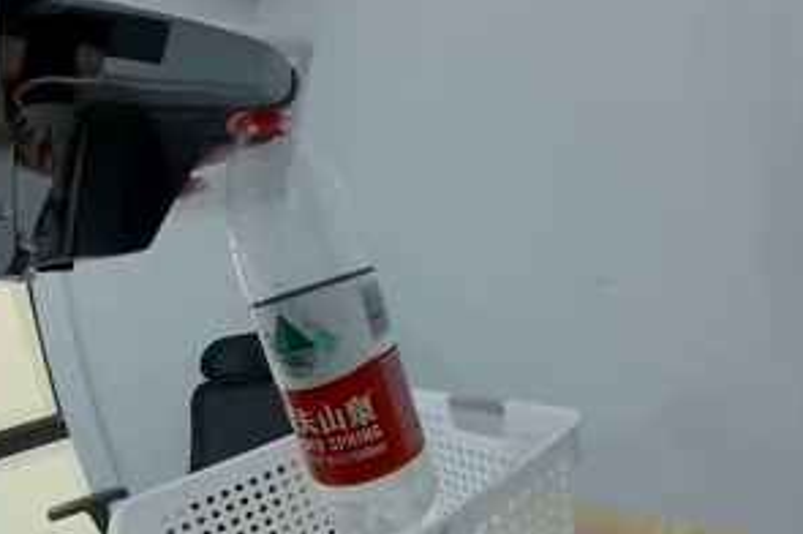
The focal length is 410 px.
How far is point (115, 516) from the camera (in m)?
0.312
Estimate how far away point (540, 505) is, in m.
0.309
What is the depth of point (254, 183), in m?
0.165
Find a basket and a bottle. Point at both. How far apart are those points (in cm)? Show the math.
Basket: pixel (227, 519), depth ≈ 37.3 cm
Bottle: pixel (306, 273), depth ≈ 16.3 cm
Offset across the image ≈ 25.6 cm
Depth offset = 37.3 - 16.3 = 21.0 cm
Distance = √(offset across the image² + depth offset²) = √(25.6² + 21.0²) = 33.1 cm
